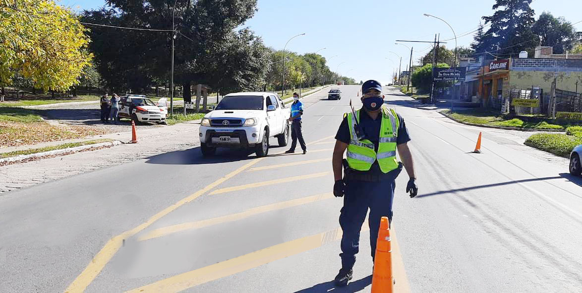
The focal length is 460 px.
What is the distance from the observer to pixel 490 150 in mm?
16422

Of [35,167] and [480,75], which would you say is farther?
[480,75]

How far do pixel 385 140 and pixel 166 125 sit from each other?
74.6 ft

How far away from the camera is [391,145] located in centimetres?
416

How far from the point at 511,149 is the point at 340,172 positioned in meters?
15.5

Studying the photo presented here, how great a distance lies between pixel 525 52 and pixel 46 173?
4659cm

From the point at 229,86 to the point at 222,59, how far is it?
2.13 m

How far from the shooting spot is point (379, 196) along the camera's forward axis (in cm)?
415

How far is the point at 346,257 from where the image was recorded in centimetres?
424

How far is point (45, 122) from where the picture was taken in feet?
74.9

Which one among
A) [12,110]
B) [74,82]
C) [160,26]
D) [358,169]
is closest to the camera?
[358,169]

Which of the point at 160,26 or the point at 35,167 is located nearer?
the point at 35,167

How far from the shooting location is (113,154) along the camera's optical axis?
44.9ft

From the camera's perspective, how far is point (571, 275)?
15.1ft

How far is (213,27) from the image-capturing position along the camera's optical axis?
3506 cm

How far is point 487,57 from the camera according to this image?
79.0 m

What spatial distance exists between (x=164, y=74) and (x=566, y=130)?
27883 mm

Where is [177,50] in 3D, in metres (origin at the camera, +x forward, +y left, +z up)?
(33.66, 8.33, 7.05)

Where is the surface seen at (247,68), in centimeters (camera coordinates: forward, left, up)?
(3675, 352, 623)

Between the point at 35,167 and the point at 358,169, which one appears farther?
the point at 35,167

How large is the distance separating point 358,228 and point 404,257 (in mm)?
1055

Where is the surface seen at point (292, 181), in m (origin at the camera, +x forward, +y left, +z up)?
(9.15, -0.02, -0.70)

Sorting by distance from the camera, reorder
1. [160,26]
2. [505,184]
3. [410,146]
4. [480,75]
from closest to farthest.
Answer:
[505,184], [410,146], [160,26], [480,75]
